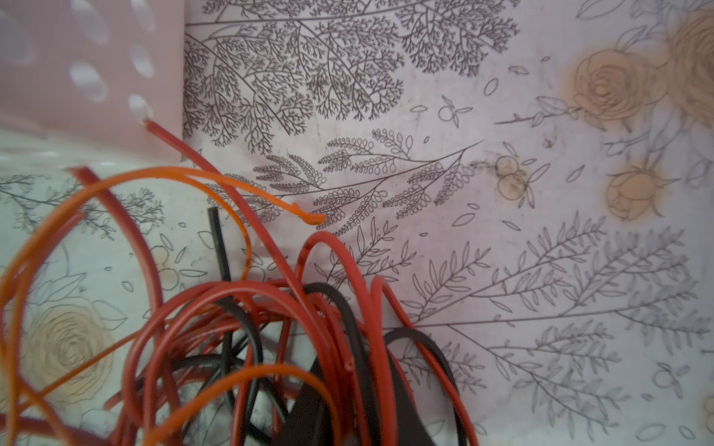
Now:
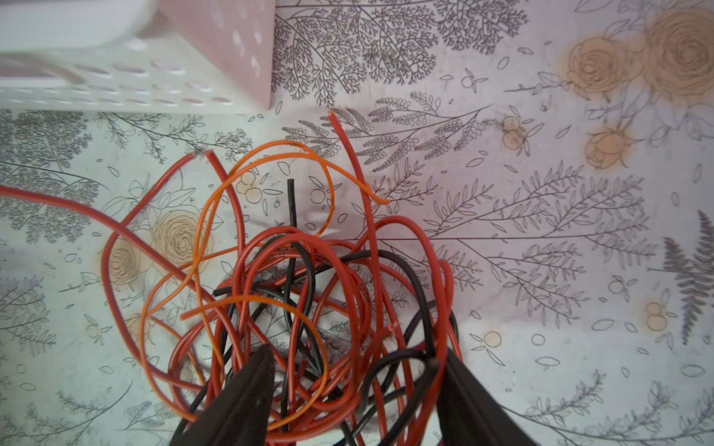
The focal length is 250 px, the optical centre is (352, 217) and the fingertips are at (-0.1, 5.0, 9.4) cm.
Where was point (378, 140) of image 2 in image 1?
[333, 195]
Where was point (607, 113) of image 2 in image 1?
[629, 147]
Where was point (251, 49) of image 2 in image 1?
[125, 85]
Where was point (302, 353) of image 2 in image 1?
out of view
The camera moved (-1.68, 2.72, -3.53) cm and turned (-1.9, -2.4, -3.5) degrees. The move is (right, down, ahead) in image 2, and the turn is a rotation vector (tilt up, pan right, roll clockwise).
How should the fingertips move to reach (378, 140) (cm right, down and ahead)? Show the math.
Match in image 1: (333, 195)
Lens distortion: small, but non-square pixels can throw off triangulation
Depth by eye ≈ 13.5 cm
Right of the camera ≈ 1.4 cm
Down from the camera ≈ -3.9 cm
From the fingertips = (right, down, depth) - fingertips = (1.4, -3.9, 13.5) - (-0.1, 5.0, 9.4) = (1.5, -8.9, 4.1) cm
If I closed now, would that point be between the fingertips? no
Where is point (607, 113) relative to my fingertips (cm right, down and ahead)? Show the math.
Match in image 1: (629, 147)
Lens distortion: small
With the camera's turn undone = (629, 147) rotated by (1.9, 2.4, 3.5) degrees = (661, 153)
Disparity in x = 661 - 607 = 54 px
Pixels from centre = 661 - 352 = 309 px
Depth = (focal length · move right - pixels from centre · move ahead) / disparity = (250 · (-1.68) - 309 · (-3.53)) / 54 = (-420 - (-1090.77)) / 54 = 670.77 / 54 = 12.4 cm
Right of the camera ≈ 12.7 cm
Down from the camera ≈ -4.8 cm
From the fingertips = (right, down, depth) - fingertips = (12.7, -4.8, 12.4) - (-0.1, 5.0, 9.4) = (12.8, -9.8, 3.0) cm
If I closed now, would that point be between the fingertips? no
